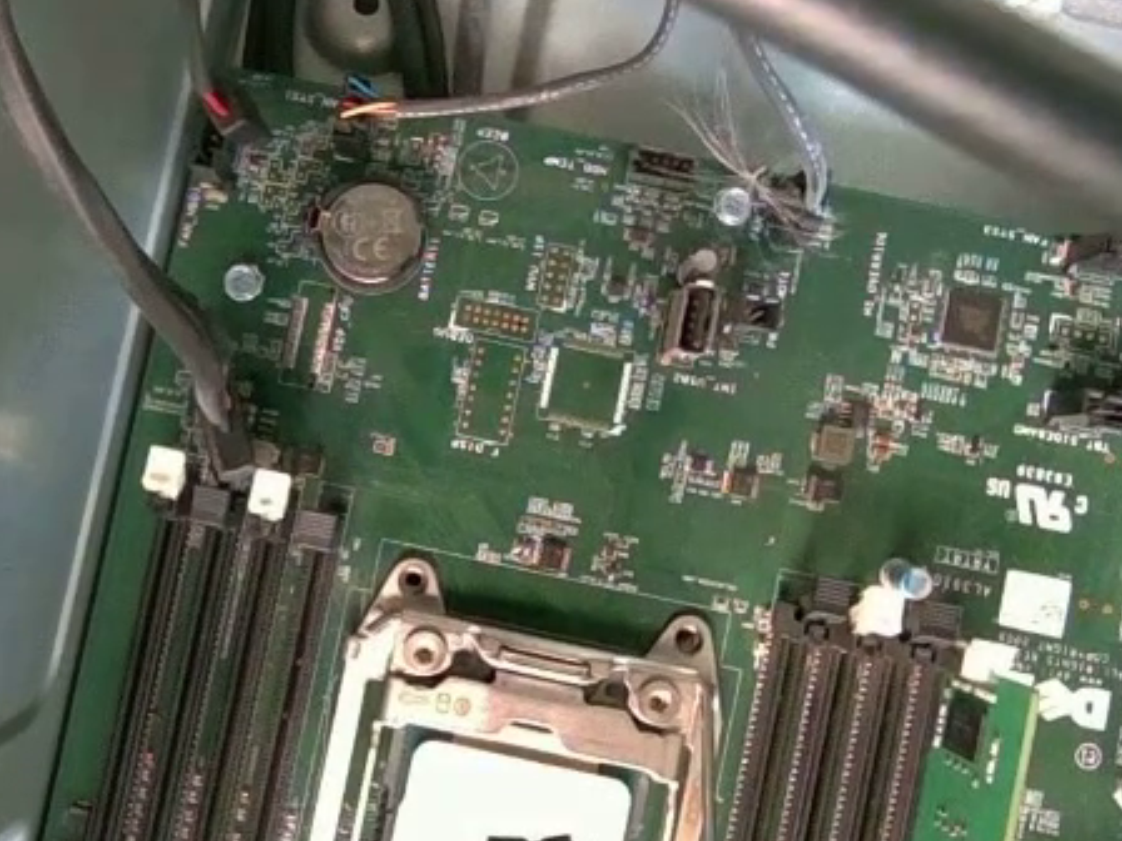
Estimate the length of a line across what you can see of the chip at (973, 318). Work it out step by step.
True size ≈ 1.2 cm
Opposite edges: (968, 348), (978, 289)
Apparent size = √((978 - 968)² + (348 - 289)²) = 60 px
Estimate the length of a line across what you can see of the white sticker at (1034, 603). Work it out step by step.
True size ≈ 1.3 cm
Opposite edges: (1000, 598), (1067, 609)
Apparent size = √((1067 - 1000)² + (609 - 598)²) = 68 px
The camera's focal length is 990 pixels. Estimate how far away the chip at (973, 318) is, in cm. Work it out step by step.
Distance from the camera = focal length · true size / apparent size = 990 · 1.2 / 60 = 19.8 cm
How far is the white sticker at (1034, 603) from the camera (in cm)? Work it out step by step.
Distance from the camera = focal length · true size / apparent size = 990 · 1.3 / 68 = 18.9 cm
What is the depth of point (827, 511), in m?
0.196
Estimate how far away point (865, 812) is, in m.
0.190
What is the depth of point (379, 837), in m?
0.191
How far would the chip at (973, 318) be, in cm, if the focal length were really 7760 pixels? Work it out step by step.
Distance from the camera = focal length · true size / apparent size = 7760 · 1.2 / 60 = 155.2 cm
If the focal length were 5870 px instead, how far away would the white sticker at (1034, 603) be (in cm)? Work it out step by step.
Distance from the camera = focal length · true size / apparent size = 5870 · 1.3 / 68 = 112.2 cm
